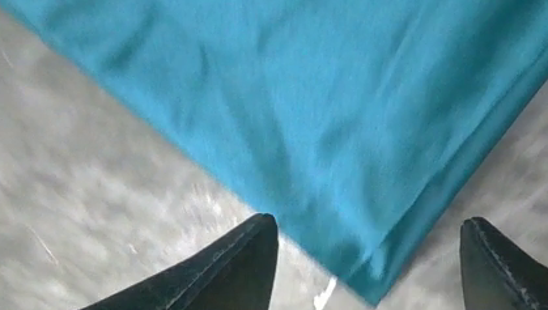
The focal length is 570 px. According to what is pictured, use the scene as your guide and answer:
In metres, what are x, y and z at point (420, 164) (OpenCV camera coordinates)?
(0.048, 0.003, 0.182)

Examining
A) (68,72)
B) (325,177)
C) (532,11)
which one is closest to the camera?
(532,11)

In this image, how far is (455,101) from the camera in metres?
0.176

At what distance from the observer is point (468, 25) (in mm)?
171

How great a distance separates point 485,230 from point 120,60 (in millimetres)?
148

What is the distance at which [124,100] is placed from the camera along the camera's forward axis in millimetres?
219

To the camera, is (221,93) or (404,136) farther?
(221,93)

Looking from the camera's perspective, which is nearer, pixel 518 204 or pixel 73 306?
pixel 518 204

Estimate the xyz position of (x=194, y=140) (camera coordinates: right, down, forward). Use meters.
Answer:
(-0.027, -0.005, 0.212)

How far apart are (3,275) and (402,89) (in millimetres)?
176

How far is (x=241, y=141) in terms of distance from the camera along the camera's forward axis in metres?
0.203

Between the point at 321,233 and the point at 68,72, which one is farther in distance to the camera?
the point at 68,72

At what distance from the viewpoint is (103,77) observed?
0.725 feet

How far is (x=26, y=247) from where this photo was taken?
24.4 centimetres

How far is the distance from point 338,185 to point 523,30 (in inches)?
3.09

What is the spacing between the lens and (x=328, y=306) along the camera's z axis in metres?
0.201

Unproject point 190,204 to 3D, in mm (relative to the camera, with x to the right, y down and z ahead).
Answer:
(-29, 18, 216)

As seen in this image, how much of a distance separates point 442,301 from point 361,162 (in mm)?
55

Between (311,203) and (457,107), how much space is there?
5.9 centimetres

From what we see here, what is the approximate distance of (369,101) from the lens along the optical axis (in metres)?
0.186

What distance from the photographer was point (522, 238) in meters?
0.174

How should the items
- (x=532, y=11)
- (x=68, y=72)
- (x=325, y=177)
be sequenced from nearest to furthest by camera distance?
(x=532, y=11)
(x=325, y=177)
(x=68, y=72)

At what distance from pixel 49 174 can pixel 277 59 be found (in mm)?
103
